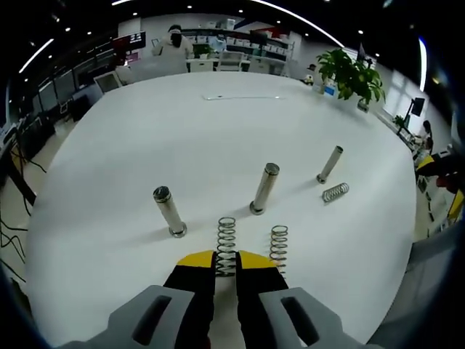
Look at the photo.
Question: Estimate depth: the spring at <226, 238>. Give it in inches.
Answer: 5.2 in

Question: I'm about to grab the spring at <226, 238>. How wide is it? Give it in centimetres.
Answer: 1.6 cm

